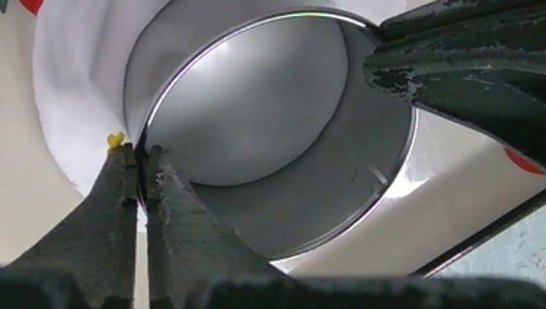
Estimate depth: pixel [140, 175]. approximately 12.7 centimeters
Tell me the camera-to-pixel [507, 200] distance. approximately 24.5 centimeters
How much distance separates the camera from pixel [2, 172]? approximately 16.3 centimeters
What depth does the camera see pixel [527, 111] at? approximately 12.9 centimeters
